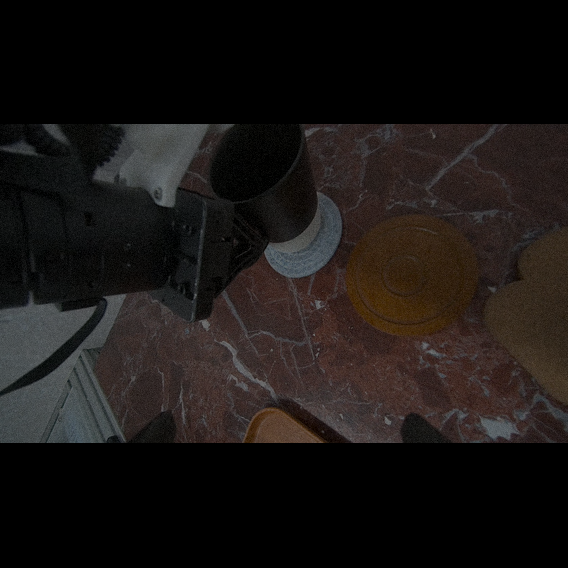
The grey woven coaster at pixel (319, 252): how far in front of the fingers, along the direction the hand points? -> 195 mm
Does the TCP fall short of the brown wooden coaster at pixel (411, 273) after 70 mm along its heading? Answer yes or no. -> Yes
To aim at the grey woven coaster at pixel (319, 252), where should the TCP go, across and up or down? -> 44 mm right and 5 mm up
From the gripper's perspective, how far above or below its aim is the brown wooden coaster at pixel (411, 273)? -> 4 mm up
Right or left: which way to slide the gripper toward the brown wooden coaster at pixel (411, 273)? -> Right
